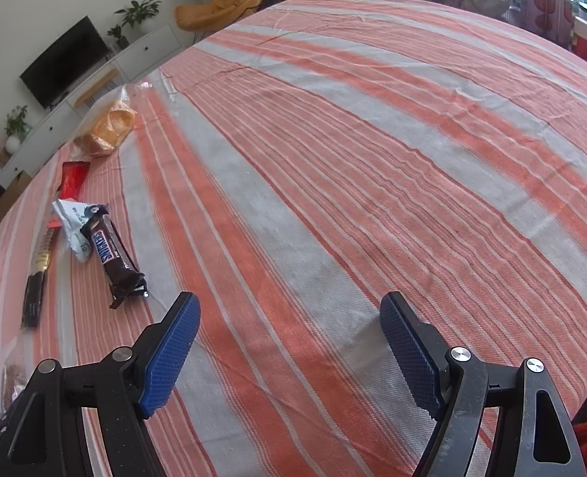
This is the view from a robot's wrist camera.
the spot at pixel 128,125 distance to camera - 31 centimetres.
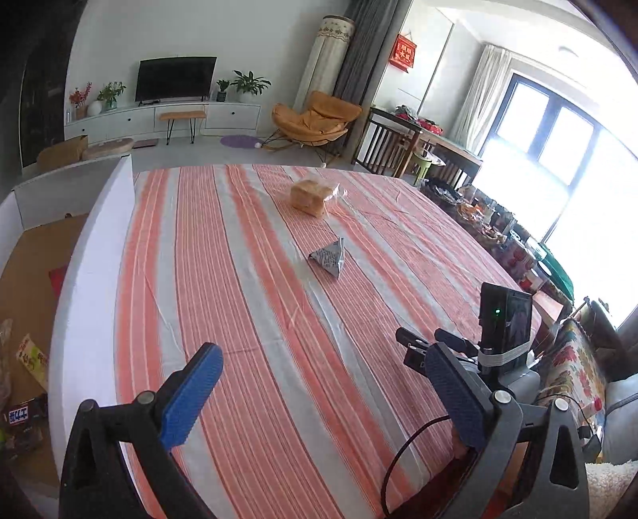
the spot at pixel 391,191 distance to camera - 74 centimetres.
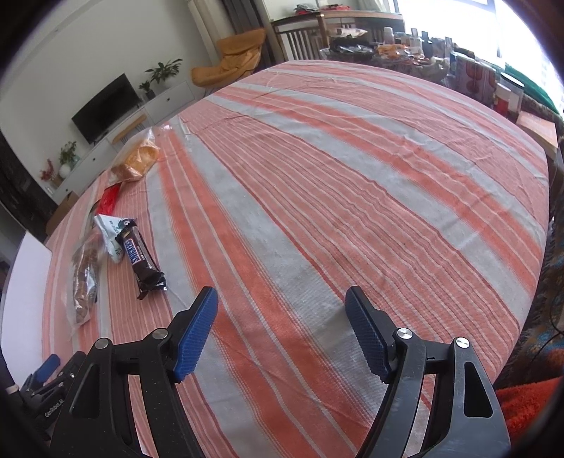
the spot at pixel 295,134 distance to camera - 24 centimetres.
